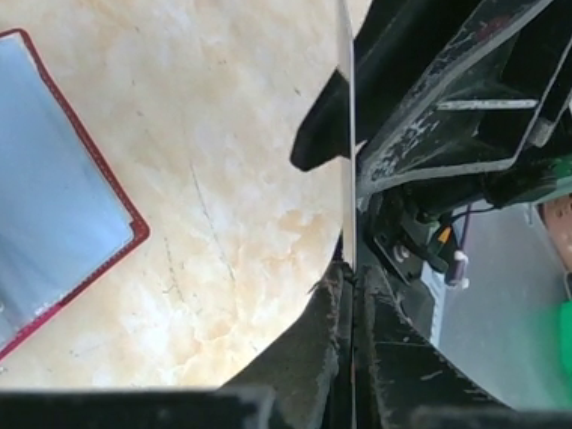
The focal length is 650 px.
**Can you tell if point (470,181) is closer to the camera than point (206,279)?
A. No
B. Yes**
A. No

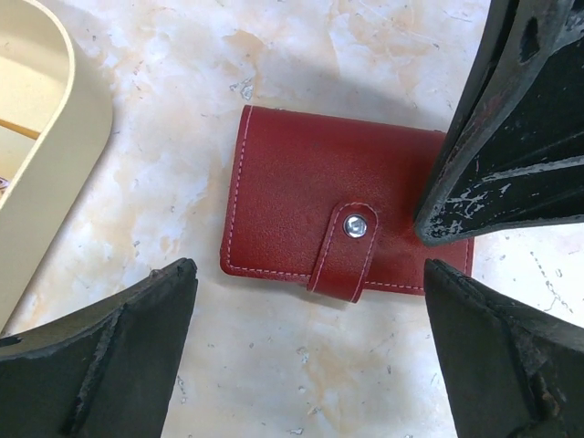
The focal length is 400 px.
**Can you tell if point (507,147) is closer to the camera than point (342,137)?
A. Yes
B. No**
A. Yes

